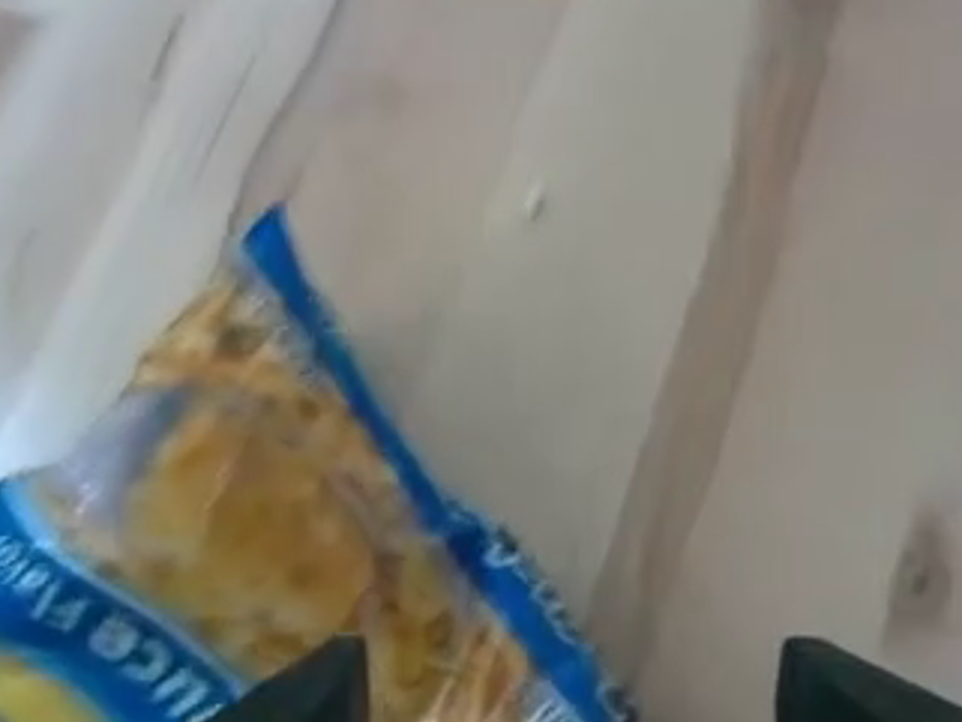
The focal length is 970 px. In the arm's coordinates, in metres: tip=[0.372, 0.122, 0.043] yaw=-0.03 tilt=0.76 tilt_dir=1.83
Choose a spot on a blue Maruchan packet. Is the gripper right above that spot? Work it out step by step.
Blue Maruchan packet: at (241, 651)
Going straight down, the gripper lands at: (615, 718)
Offset right in the image ≈ -0.052 m
Offset up in the image ≈ 0.009 m
Image right, in the arm's axes = (cos(yaw), sin(yaw)) = (cos(-0.03), sin(-0.03)) = (1.000, -0.030)
Image up, in the arm's axes = (-sin(yaw), cos(yaw)) = (0.030, 1.000)
Move = offset right × image right + offset up × image up = -0.052 × (1.000, -0.030) + 0.009 × (0.030, 1.000) = (-0.052, 0.011) m
New position = tip + move = (0.372, 0.122) + (-0.052, 0.011) = (0.320, 0.133) m
Length of the move = √((-0.052)² + 0.011²) = 0.053 m
Lined up (within 0.02 m)? 0.053 ≥ 0.02, so no
